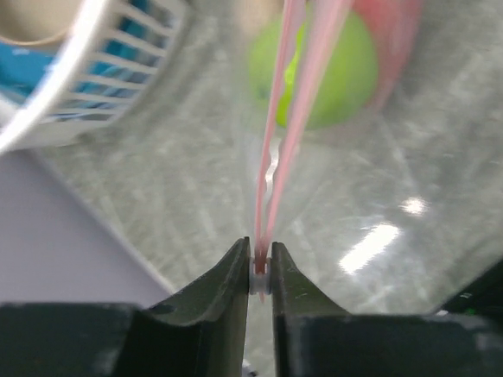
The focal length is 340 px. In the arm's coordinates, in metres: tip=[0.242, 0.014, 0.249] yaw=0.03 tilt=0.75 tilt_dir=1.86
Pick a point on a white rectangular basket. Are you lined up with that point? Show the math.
White rectangular basket: at (114, 53)
Spot straight below the gripper: (322, 191)
Offset right in the picture ≈ -0.175 m
Offset up in the picture ≈ 0.129 m
Picture right, in the arm's axes = (cos(yaw), sin(yaw)) = (cos(0.03), sin(0.03)) = (1.000, 0.030)
Picture up, in the arm's axes = (-sin(yaw), cos(yaw)) = (-0.030, 1.000)
Move = offset right · picture right + offset up · picture up = -0.175 · (1.000, 0.030) + 0.129 · (-0.030, 1.000) = (-0.179, 0.124) m
New position = tip + move = (0.242, 0.014) + (-0.179, 0.124) = (0.063, 0.138) m
Distance to move = √((-0.179)² + 0.124²) = 0.218 m
Lined up (within 0.02 m)? 0.218 ≥ 0.02, so no
